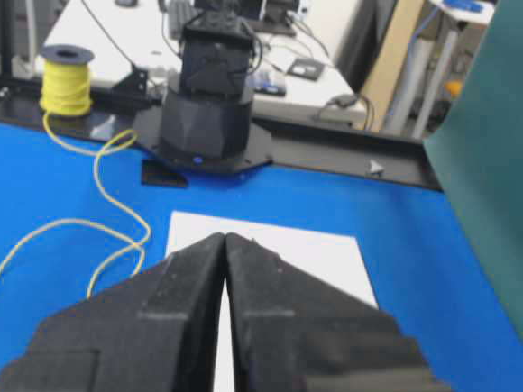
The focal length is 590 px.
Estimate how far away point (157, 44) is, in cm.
120.3
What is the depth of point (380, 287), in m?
0.578
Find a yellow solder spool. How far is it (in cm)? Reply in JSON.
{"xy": [68, 80], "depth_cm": 77.3}
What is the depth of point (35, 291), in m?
0.495
